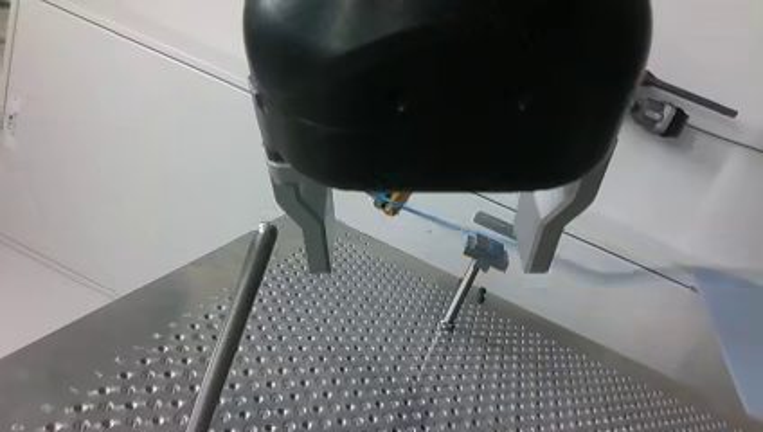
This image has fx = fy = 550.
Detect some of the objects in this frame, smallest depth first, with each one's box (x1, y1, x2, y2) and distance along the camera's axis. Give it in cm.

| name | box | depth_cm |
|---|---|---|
| metal rod | [185, 223, 277, 432] | 27.5 |
| metal post with clamp | [439, 234, 509, 331] | 53.1 |
| metal rod | [441, 259, 479, 331] | 60.6 |
| metal rod | [642, 72, 738, 119] | 120.2 |

